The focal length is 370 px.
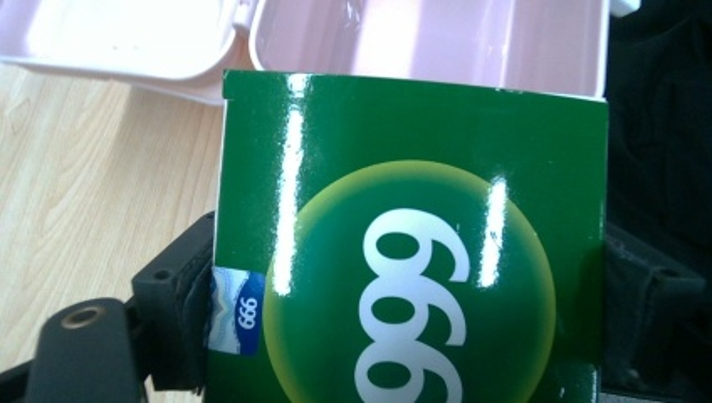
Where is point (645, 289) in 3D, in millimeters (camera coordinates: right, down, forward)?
(50, 15, 63)

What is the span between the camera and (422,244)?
0.233 feet

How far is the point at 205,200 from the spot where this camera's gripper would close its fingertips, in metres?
0.234

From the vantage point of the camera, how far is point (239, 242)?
7.2cm

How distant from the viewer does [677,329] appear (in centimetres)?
6.3

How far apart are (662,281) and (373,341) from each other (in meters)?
0.051

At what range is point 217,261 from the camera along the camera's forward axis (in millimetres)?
72

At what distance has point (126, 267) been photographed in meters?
0.267

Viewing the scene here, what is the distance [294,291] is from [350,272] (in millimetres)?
11

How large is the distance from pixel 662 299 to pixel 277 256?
2.69 inches

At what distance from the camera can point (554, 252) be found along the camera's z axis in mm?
71

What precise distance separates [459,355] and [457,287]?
13mm

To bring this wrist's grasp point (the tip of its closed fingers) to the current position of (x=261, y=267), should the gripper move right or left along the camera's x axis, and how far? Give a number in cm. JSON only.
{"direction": "left", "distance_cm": 2.8}

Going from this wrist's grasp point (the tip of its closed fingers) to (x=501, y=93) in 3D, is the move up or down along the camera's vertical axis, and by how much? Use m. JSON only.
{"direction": "up", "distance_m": 0.029}

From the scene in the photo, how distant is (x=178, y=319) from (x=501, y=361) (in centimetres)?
6.0

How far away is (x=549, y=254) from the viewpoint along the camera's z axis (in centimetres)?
7.1

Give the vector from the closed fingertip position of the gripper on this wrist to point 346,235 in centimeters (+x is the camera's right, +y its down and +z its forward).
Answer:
(-1.1, -0.1, -4.2)

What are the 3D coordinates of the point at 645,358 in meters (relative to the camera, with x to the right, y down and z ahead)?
(0.052, 0.028, 0.065)

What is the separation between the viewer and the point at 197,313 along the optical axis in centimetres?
6.9

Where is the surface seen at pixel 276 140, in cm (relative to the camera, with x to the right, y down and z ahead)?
(-1.6, -1.2, 7.3)

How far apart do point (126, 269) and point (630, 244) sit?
11.80 inches

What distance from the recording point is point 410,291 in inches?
2.78
